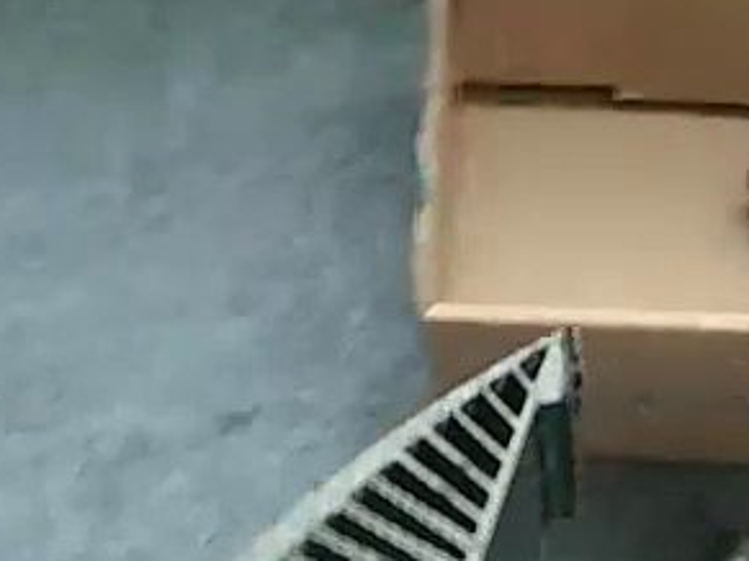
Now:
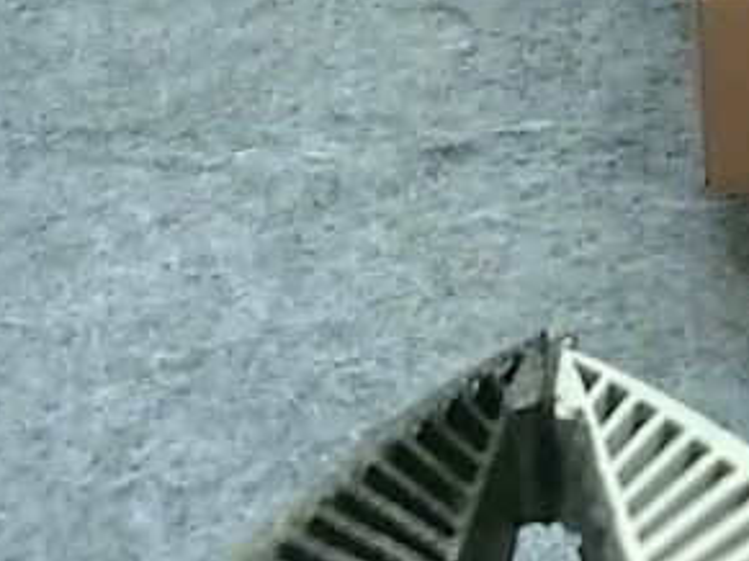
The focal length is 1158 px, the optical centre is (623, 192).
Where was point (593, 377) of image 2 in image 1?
out of view
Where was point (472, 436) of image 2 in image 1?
on the gripper
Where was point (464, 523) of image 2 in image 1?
on the gripper
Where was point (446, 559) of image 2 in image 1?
on the gripper
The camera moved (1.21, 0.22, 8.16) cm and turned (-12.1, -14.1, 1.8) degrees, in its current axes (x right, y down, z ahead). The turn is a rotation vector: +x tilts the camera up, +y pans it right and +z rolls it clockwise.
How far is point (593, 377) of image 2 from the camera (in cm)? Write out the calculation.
In image 1: out of view, so can't triangulate
Depth ≈ 12.3 cm
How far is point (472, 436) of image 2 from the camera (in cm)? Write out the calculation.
In image 1: it moves with the camera, so can't triangulate
Depth ≈ 11.6 cm
